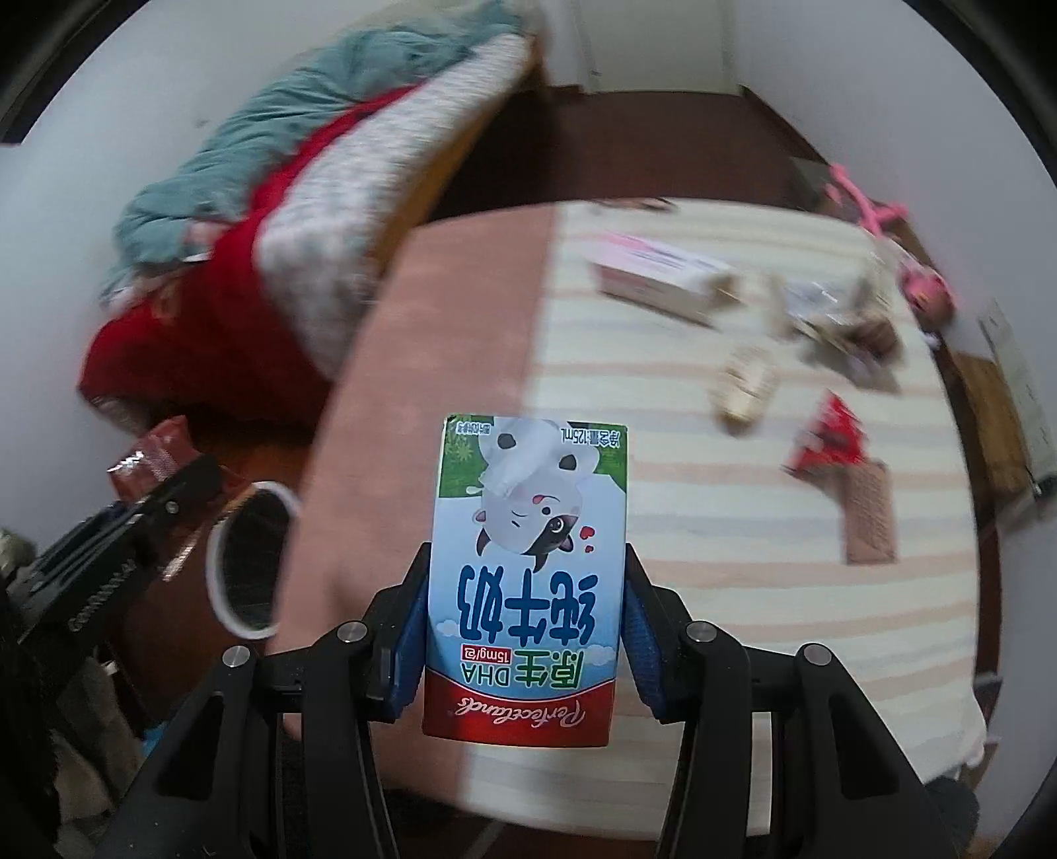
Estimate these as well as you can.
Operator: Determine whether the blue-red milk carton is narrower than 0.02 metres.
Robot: No.
